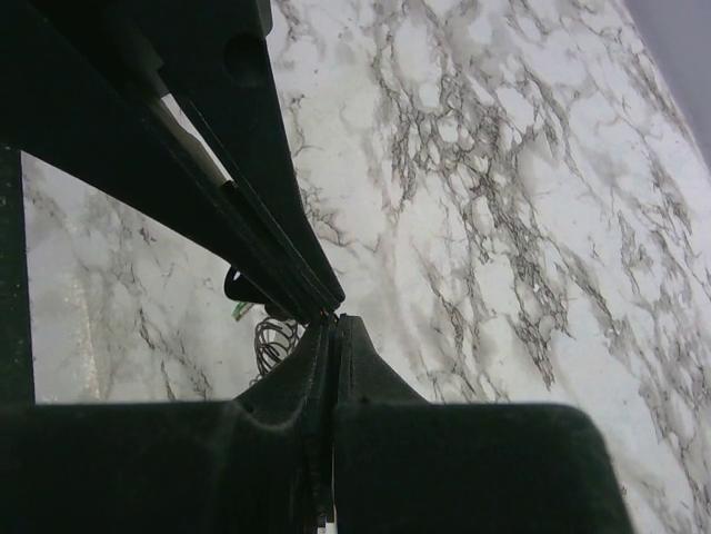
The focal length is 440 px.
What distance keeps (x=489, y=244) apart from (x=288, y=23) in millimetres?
284

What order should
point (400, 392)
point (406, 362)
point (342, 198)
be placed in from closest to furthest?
point (400, 392), point (406, 362), point (342, 198)

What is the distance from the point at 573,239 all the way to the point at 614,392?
0.148m

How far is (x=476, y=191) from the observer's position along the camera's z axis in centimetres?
41.6

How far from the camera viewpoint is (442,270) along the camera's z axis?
0.380m

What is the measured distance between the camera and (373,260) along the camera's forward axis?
0.364 m

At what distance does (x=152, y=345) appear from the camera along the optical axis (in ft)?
0.979

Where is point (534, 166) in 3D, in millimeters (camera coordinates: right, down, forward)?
(182, -107, 448)

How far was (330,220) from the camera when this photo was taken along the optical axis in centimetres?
36.4

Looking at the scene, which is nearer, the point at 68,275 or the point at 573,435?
the point at 573,435

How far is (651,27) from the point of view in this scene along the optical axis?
576 millimetres

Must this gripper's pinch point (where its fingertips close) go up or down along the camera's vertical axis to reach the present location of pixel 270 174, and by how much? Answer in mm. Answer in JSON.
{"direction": "up", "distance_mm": 40}

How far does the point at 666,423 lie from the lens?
398 mm

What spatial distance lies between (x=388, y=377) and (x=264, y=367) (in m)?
0.240

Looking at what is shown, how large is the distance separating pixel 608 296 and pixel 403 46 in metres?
0.325

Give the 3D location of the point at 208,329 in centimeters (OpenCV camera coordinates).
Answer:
(-10.8, 4.3, 31.1)

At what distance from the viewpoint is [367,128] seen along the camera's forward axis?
40.3 cm

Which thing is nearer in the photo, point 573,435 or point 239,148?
point 573,435

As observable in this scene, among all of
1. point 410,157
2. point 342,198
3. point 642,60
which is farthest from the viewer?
point 642,60

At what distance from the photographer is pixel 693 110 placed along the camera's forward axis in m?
0.545

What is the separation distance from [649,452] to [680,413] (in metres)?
0.057

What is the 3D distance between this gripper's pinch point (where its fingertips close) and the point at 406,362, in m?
0.208

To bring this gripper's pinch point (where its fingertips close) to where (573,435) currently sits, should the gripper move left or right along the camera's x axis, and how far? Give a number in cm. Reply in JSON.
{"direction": "right", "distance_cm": 2.1}

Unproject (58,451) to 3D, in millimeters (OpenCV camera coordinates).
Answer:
(-22, 13, 31)

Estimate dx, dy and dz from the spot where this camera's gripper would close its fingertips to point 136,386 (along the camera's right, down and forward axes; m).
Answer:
(-0.143, 0.058, 0.139)
